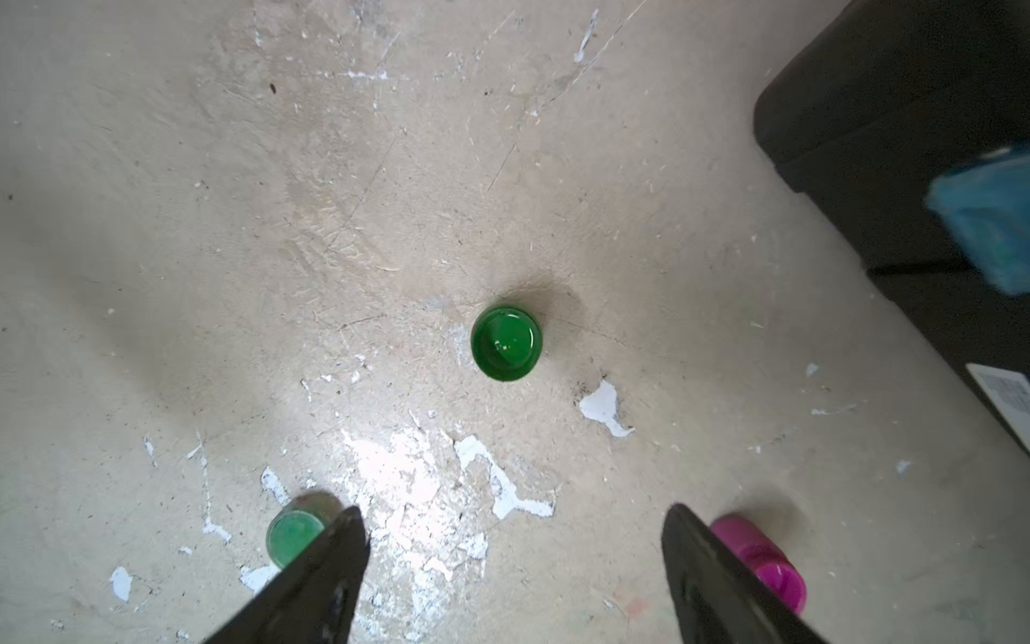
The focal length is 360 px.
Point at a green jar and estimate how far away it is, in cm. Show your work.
Location: (505, 343)
Opposite edges: (490, 377), (521, 308)
Size in pixels = sqrt((521 - 490)**2 + (377 - 308)**2) = 76 px
Actual size ~ 3.1 cm
Distance = focal length * actual size / size in pixels = 360 * 3.1 / 76 = 14.7 cm
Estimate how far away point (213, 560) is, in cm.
19.4
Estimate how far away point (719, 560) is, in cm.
7.3
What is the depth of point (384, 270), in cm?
18.5
